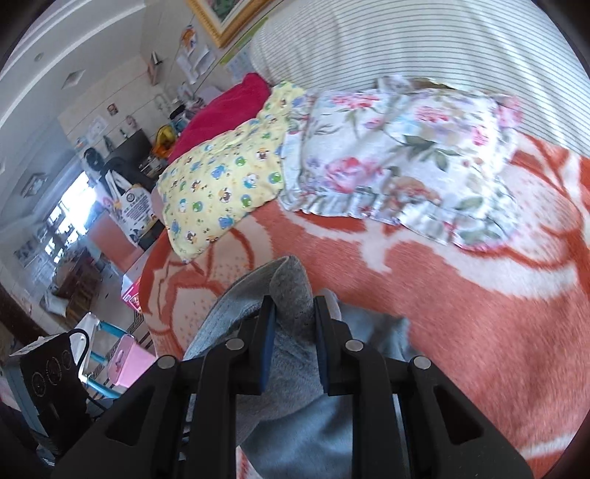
Q: Straight-line distance, the orange blanket @ (461,332) to the spot at (326,120)? Report lengths in m.
A: ~0.397 meters.
Q: Straight-line distance, the spot at (301,202) to the spot at (209,93)? Report lengths in m.
A: ~1.272 meters.
Q: Straight-line distance, the spot at (239,373) to the spot at (210,242)? Report lengths in m.
A: ~0.448 meters.
